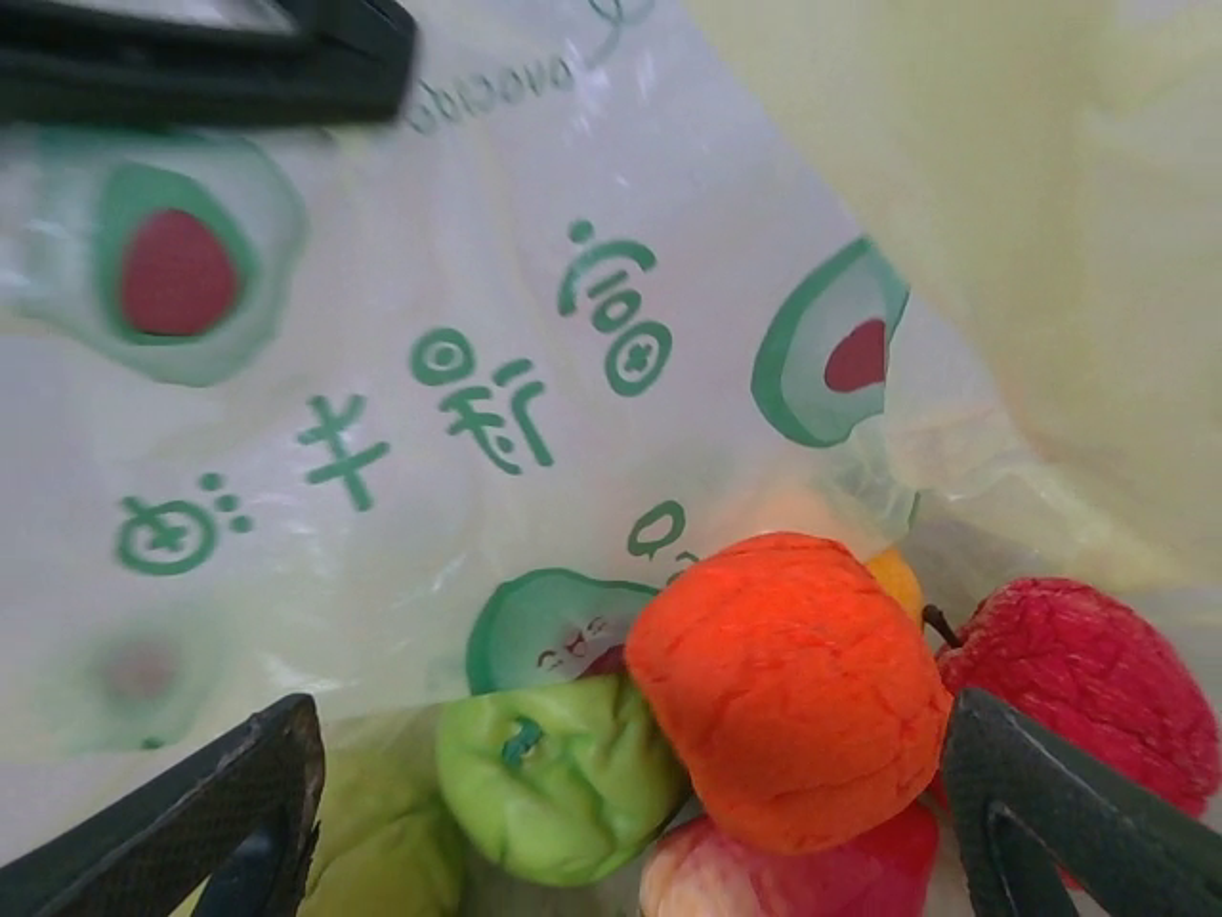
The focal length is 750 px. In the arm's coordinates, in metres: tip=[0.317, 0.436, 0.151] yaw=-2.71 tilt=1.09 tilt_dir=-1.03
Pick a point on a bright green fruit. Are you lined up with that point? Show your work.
Bright green fruit: at (562, 774)
Spot straight below the gripper: (712, 843)
Offset right in the picture ≈ -0.033 m
Offset up in the picture ≈ 0.015 m
Picture right, in the arm's axes = (cos(yaw), sin(yaw)) = (cos(-2.71), sin(-2.71)) = (-0.908, -0.418)
Picture up, in the arm's axes = (-sin(yaw), cos(yaw)) = (0.418, -0.908)
Move = offset right · picture right + offset up · picture up = -0.033 · (-0.908, -0.418) + 0.015 · (0.418, -0.908) = (0.036, 0.000) m
Goal = tip + move = (0.317, 0.436) + (0.036, 0.000) = (0.353, 0.436) m
Distance to move = √(0.036² + 0.000²) = 0.036 m
Lined up (within 0.02 m)? 0.036 ≥ 0.02, so no
